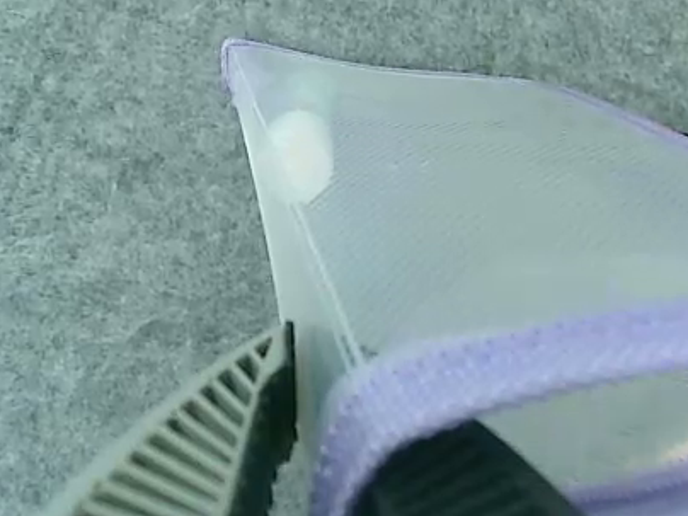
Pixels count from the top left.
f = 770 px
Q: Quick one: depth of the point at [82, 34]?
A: Around 26.3 centimeters.
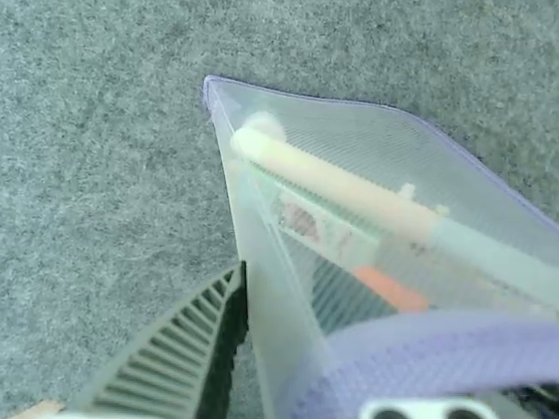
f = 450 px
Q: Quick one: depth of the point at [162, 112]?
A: Around 24.8 centimeters.
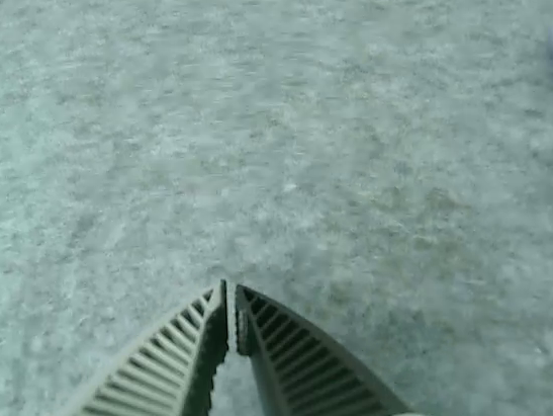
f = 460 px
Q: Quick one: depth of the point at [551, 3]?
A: Around 24.1 centimeters.
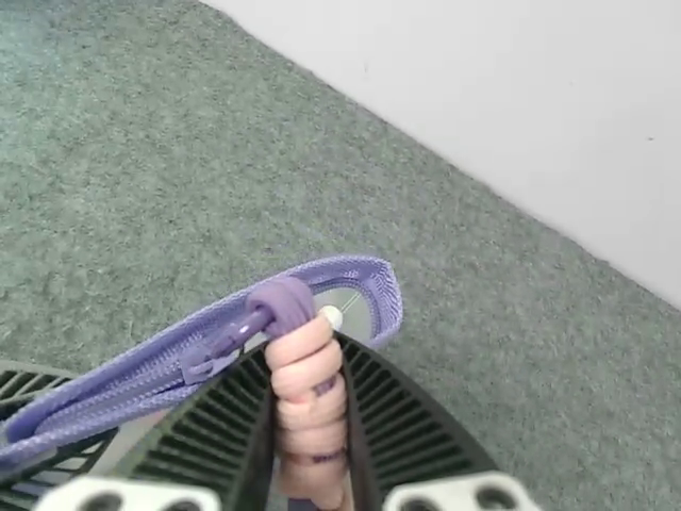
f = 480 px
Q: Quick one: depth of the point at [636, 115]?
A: Around 37.9 centimeters.
